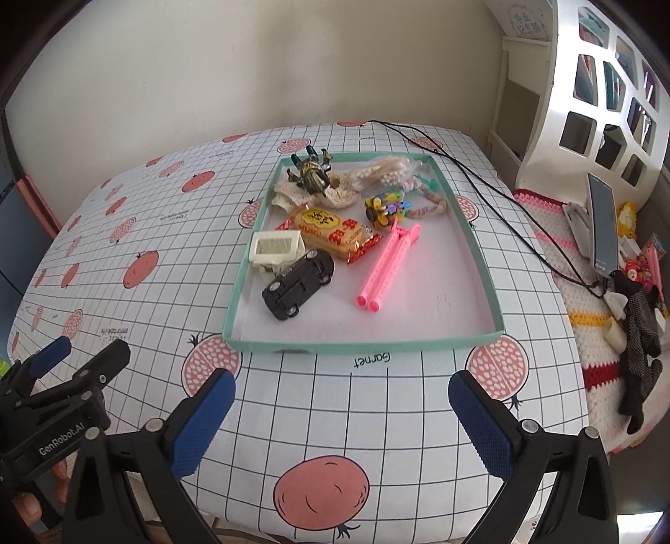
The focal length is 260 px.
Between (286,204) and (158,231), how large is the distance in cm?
22.4

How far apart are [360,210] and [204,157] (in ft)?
1.389

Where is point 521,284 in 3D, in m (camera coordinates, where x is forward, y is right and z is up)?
(0.222, 0.193, 0.014)

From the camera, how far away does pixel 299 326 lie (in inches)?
8.54

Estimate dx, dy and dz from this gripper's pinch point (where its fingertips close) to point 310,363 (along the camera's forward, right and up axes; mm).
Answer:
(70, -23, -15)

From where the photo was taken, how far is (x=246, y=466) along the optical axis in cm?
15.5

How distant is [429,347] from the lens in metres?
0.191

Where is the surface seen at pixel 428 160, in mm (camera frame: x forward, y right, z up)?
(318, 129, 199)

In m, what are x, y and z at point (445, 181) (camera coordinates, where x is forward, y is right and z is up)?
(0.276, 0.133, 0.144)

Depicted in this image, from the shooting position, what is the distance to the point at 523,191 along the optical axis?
0.289m

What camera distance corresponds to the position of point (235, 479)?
149mm

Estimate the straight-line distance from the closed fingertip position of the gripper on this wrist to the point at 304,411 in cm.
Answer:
7.4

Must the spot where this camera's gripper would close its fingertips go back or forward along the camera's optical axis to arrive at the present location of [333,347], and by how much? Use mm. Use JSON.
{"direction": "forward", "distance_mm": 61}

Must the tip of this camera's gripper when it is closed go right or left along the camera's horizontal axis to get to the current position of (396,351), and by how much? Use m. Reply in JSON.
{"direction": "right", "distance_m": 0.043}

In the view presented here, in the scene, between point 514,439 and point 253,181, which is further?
point 253,181

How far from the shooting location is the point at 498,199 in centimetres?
29.5

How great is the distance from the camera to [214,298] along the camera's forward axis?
0.242 metres

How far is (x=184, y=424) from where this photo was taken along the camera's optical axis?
6.2 centimetres

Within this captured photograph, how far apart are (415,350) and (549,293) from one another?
17.8 cm

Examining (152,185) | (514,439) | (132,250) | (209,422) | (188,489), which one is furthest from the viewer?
(152,185)

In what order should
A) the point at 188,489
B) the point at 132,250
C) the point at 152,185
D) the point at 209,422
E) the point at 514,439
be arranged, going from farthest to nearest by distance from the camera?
the point at 152,185
the point at 132,250
the point at 188,489
the point at 209,422
the point at 514,439

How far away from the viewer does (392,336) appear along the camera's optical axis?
8.08 inches

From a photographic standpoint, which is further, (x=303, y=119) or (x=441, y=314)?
(x=303, y=119)

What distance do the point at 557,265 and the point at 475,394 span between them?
28.4 cm

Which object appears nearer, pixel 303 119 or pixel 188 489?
pixel 188 489

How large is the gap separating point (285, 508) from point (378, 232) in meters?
0.268

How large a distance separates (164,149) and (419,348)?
868 mm
